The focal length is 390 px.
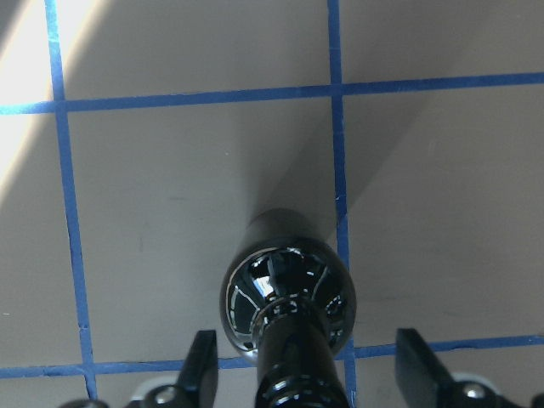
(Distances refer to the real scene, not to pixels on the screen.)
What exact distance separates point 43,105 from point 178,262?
17.9cm

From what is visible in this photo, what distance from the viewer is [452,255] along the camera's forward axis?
35.8cm

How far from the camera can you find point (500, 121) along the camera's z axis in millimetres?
346

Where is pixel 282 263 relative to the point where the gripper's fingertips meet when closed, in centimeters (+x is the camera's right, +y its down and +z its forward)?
(-0.8, -2.9, 3.7)

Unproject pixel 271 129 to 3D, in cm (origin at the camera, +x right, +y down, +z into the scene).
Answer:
(-0.4, -6.5, 34.4)

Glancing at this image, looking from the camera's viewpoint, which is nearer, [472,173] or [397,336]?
[397,336]

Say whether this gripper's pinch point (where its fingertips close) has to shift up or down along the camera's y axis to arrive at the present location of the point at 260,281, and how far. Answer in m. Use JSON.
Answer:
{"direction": "up", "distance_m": 0.019}

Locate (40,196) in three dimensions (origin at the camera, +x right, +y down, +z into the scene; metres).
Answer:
(-0.209, -0.006, 0.348)

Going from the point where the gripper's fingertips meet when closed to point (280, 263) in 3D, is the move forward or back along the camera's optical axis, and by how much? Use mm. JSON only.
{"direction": "forward", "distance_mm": 37}

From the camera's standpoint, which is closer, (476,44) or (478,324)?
(476,44)

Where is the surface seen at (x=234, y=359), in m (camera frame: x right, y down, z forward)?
(-0.039, 0.145, 0.366)

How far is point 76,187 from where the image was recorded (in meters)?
0.347

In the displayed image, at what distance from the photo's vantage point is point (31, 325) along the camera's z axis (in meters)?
0.360

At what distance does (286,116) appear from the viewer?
0.343 m

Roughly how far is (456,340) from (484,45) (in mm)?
267

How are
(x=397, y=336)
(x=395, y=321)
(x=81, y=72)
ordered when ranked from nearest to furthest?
(x=397, y=336) → (x=81, y=72) → (x=395, y=321)

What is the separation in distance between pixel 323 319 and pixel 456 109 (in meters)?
0.251

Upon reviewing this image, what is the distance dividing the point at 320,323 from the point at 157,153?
23.5 cm

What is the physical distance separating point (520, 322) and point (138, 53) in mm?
423

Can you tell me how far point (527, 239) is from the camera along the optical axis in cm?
35.8

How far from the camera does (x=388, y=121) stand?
34.5 centimetres

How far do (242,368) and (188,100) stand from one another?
0.249 metres

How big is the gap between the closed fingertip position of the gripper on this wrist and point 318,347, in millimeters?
22

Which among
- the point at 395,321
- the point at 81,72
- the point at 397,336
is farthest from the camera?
the point at 395,321

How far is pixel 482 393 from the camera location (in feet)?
0.345

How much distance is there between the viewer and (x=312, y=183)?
35.0 cm

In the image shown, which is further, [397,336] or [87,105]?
[87,105]
